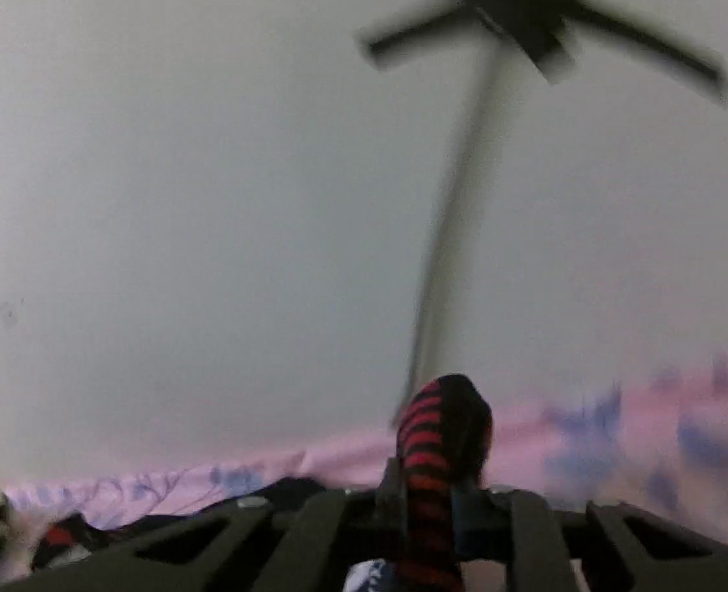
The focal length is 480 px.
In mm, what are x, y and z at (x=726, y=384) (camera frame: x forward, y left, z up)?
(211, -202, -45)

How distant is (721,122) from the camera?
178 mm

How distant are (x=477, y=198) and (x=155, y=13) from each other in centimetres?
22.9

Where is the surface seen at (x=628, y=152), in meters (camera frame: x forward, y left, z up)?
(0.199, -0.123, 0.072)

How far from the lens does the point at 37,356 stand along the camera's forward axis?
37.7 centimetres

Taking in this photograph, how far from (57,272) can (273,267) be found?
0.204 metres

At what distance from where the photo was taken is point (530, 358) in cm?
24.5

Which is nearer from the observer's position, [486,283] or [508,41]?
[508,41]

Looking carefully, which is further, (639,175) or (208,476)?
(208,476)

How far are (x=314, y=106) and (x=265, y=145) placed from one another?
1.36 inches

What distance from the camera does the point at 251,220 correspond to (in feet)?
0.879

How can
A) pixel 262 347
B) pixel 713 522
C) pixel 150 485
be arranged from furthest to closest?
pixel 150 485, pixel 262 347, pixel 713 522

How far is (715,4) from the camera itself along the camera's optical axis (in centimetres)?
15.8

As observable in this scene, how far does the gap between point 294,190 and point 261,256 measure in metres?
0.044

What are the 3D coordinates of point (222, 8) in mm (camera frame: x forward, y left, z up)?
(232, 84, 165)

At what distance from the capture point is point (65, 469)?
0.427m

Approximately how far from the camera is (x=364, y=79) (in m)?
0.225

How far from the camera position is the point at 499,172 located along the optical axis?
0.221m

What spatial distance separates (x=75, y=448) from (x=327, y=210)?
365 millimetres

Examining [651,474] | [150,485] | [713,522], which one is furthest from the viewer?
[150,485]

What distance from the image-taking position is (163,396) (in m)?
0.336

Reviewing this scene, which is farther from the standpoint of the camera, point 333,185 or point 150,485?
point 150,485

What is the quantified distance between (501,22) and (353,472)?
276 mm
